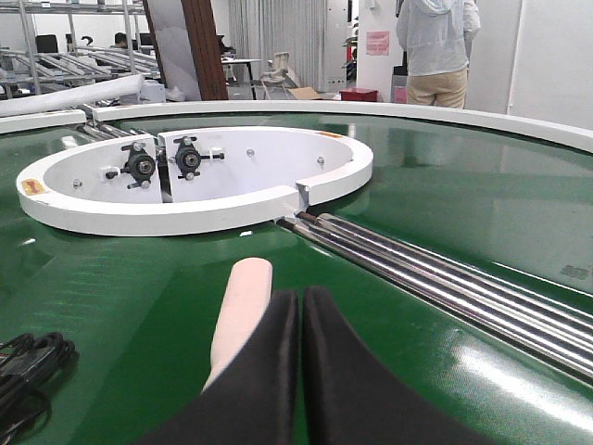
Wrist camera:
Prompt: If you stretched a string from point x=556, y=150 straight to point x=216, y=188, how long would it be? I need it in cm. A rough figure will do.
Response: 81 cm

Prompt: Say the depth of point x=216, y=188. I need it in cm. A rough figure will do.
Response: 117 cm

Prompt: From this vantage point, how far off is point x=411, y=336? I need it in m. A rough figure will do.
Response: 0.41 m

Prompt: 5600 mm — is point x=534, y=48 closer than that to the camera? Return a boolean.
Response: True

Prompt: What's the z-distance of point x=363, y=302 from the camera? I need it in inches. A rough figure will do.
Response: 18 in

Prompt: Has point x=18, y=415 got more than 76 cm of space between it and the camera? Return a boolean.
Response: False

